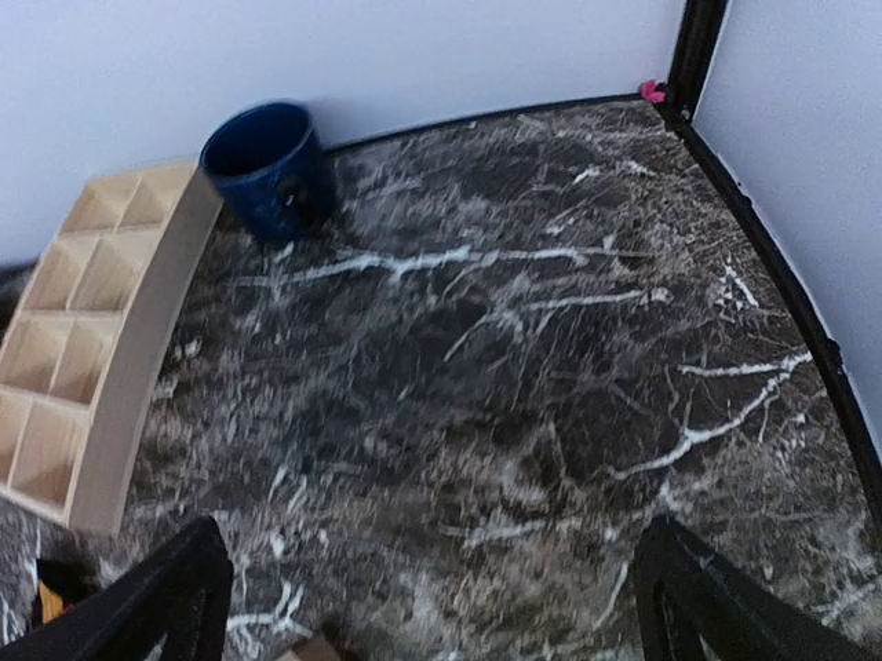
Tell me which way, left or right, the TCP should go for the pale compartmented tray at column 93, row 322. Left.
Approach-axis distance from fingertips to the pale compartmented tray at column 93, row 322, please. 0.219 metres.
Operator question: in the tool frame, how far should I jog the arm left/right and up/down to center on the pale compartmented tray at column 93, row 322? Left by 0.267 metres; down by 0.041 metres.
